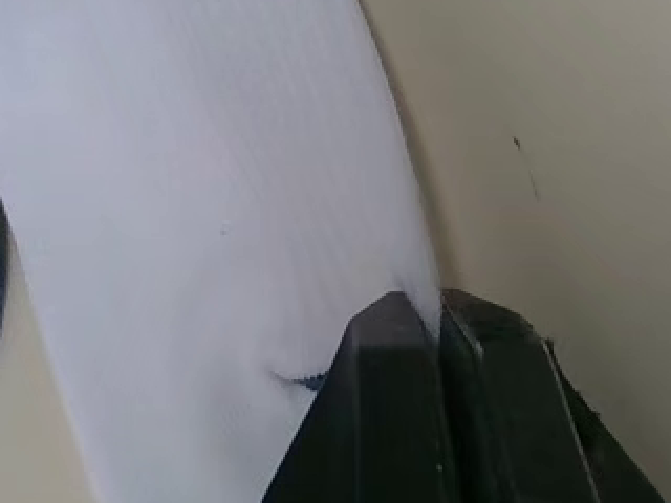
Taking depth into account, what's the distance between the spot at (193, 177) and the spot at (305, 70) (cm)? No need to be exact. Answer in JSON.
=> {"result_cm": 2}
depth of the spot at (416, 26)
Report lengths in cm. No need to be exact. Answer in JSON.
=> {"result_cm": 12}
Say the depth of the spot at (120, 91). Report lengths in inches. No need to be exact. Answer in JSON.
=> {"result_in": 5}
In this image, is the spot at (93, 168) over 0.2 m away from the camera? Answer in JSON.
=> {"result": false}
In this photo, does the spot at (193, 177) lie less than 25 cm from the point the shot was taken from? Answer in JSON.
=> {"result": true}
